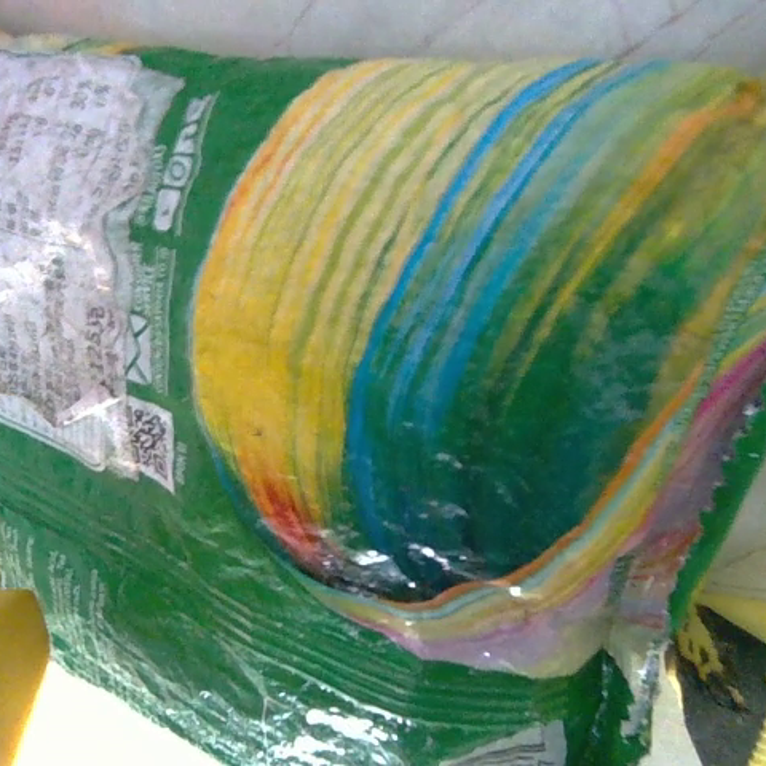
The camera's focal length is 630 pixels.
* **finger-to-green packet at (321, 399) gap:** 44 mm
